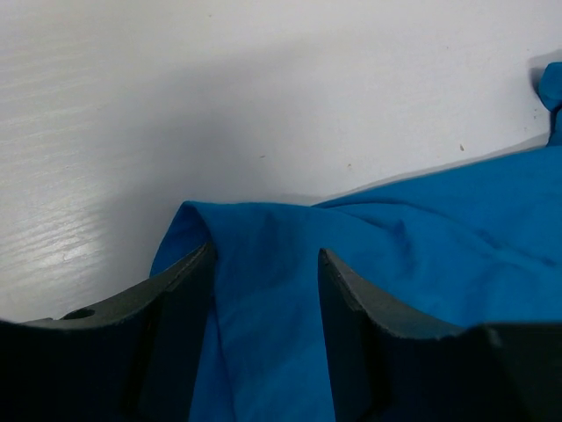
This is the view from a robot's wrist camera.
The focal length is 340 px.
The real-world distance between the spot at pixel (205,360) and the spot at pixel (287,22) is approximately 18.4 cm.
Between the spot at pixel (145,180) and the spot at pixel (502,109), the distance is 25.3 cm.
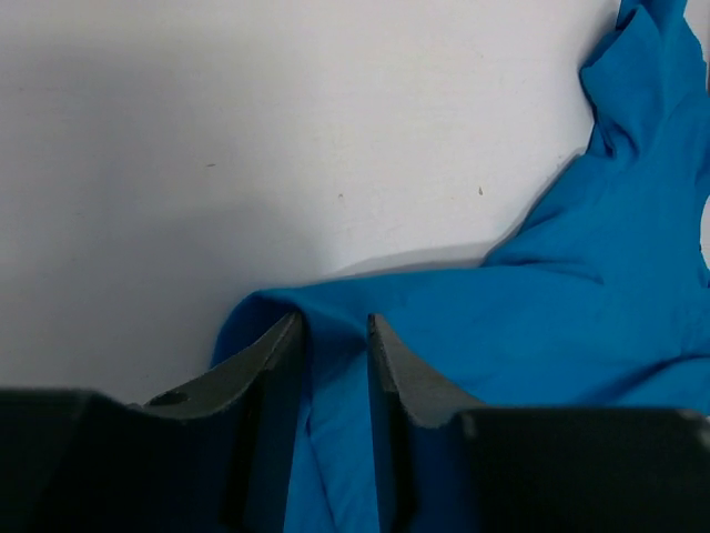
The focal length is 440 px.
The real-world distance between the spot at pixel (470,247) and the spot at pixel (88,238) is approximately 17.9 cm.
Between the spot at pixel (655,108) and the spot at pixel (22,147), the distance is 34.6 cm.
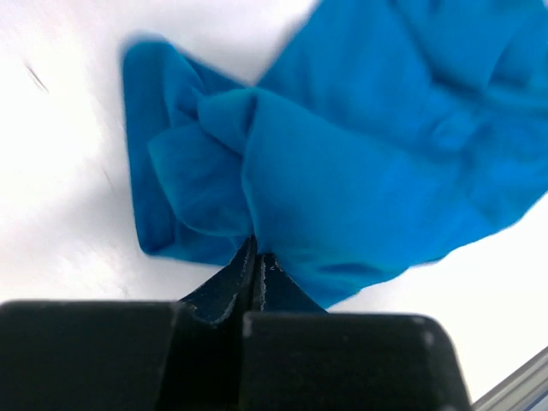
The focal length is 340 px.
The real-world distance between the spot at pixel (52,225) and the spot at pixel (203,86) is approximately 10.6 cm.
Between the spot at pixel (191,195) and the spot at pixel (474,346), the distance is 33.7 cm.
